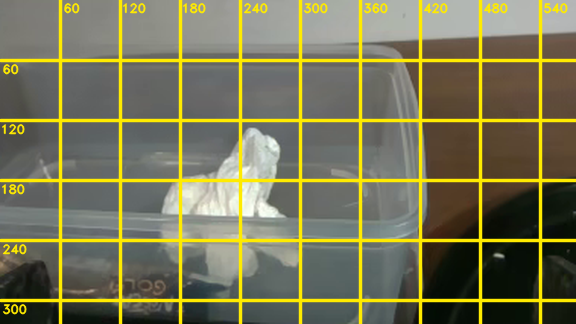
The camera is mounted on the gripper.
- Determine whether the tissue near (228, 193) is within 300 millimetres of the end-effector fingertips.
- Yep
